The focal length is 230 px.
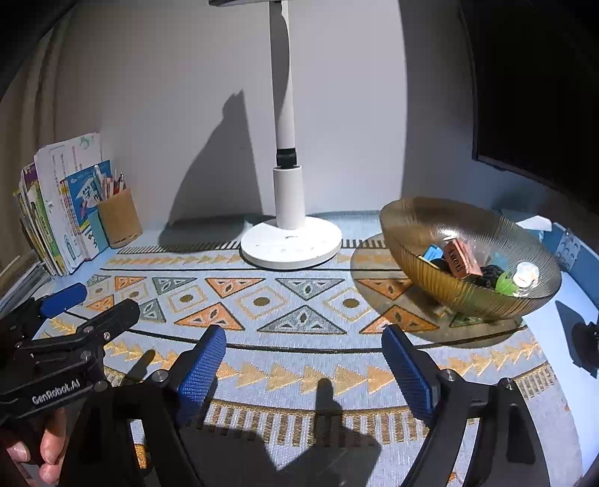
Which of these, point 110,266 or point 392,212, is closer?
point 392,212

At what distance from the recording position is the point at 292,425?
0.137 m

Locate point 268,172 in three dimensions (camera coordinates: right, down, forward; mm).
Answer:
(-62, -173, 403)

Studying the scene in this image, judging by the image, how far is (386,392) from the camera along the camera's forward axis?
6.03 inches

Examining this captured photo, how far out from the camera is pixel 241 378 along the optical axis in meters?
0.172

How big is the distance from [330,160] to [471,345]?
35.8 centimetres

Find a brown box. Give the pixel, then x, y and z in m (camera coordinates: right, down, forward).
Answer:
[461,258], at (0.157, -0.007, 0.187)

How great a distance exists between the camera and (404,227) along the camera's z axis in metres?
0.325

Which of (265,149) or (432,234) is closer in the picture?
(432,234)

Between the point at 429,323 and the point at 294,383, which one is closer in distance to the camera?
the point at 294,383

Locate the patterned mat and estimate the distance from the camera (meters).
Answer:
(300,295), 0.260 meters

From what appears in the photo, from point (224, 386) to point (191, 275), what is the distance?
0.191m

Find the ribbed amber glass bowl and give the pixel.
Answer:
(419, 229)

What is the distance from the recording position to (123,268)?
33.2 centimetres

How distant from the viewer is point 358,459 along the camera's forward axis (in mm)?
110

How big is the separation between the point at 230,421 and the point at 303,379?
0.223 feet

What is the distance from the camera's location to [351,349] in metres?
0.193

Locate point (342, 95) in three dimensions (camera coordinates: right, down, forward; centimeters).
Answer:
(7.0, -29.1, 31.3)

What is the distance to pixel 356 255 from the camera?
0.329 meters

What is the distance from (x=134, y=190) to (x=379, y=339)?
0.577 m
